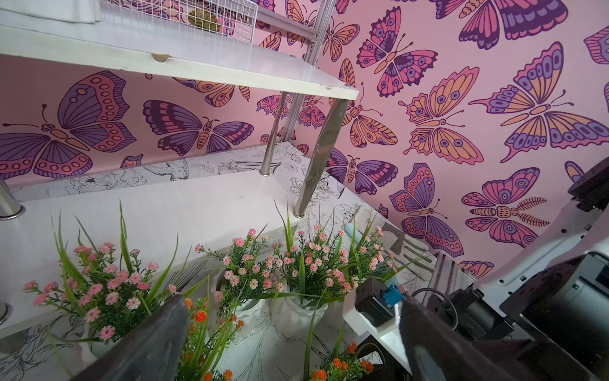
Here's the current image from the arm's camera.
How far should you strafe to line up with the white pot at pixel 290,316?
6 millimeters to the left

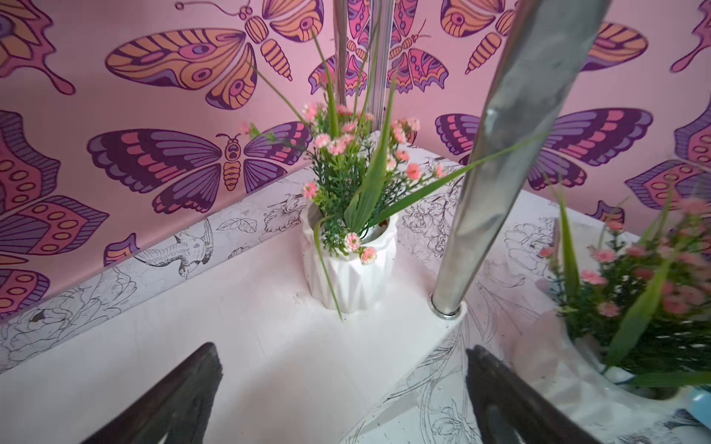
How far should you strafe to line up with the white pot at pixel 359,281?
12 millimeters to the right

